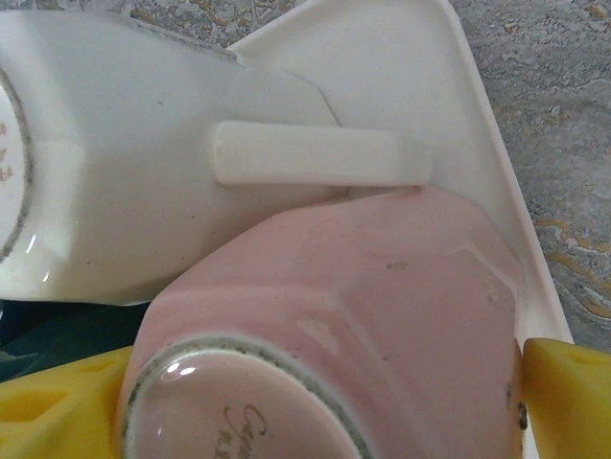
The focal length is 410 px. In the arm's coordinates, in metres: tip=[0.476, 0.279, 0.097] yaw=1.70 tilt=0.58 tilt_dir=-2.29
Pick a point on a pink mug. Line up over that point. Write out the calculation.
Pink mug: at (345, 313)
Where the gripper would land: (340, 363)
Gap right in the picture ≈ 0.016 m
Gap up in the picture ≈ 0.021 m
Picture right, in the arm's axes = (cos(yaw), sin(yaw)) = (cos(1.70), sin(1.70)) = (-0.129, 0.992)
Picture up, in the arm's axes = (-sin(yaw), cos(yaw)) = (-0.992, -0.129)
Move = gap right · picture right + gap up · picture up = 0.016 · (-0.129, 0.992) + 0.021 · (-0.992, -0.129) = (-0.023, 0.013) m
New position = tip + move = (0.476, 0.279) + (-0.023, 0.013) = (0.453, 0.292) m
Distance to move = √((-0.023)² + 0.013²) = 0.026 m
Lined up before moving (within 0.02 m)? 0.026 ≥ 0.02, so no
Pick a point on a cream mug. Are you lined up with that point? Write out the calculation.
Cream mug: at (115, 166)
Where the gripper would land: (340, 363)
Gap right in the picture ≈ -0.032 m
Gap up in the picture ≈ 0.044 m
Picture right, in the arm's axes = (cos(yaw), sin(yaw)) = (cos(1.70), sin(1.70)) = (-0.129, 0.992)
Picture up, in the arm's axes = (-sin(yaw), cos(yaw)) = (-0.992, -0.129)
Move = gap right · picture right + gap up · picture up = -0.032 · (-0.129, 0.992) + 0.044 · (-0.992, -0.129) = (-0.040, -0.037) m
New position = tip + move = (0.476, 0.279) + (-0.040, -0.037) = (0.436, 0.242) m
Distance to move = √((-0.040)² + (-0.037)²) = 0.054 m
Lined up (within 0.02 m)? 0.054 ≥ 0.02, so no
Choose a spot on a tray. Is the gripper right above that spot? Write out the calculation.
Tray: at (460, 93)
Where the gripper would land: (340, 363)
Gap right in the picture ≈ 0.020 m
Gap up in the picture ≈ 0.074 m
Picture right, in the arm's axes = (cos(yaw), sin(yaw)) = (cos(1.70), sin(1.70)) = (-0.129, 0.992)
Picture up, in the arm's axes = (-sin(yaw), cos(yaw)) = (-0.992, -0.129)
Move = gap right · picture right + gap up · picture up = 0.020 · (-0.129, 0.992) + 0.074 · (-0.992, -0.129) = (-0.076, 0.010) m
New position = tip + move = (0.476, 0.279) + (-0.076, 0.010) = (0.400, 0.289) m
Distance to move = √((-0.076)² + 0.010²) = 0.077 m
Lined up (within 0.02 m)? 0.077 ≥ 0.02, so no
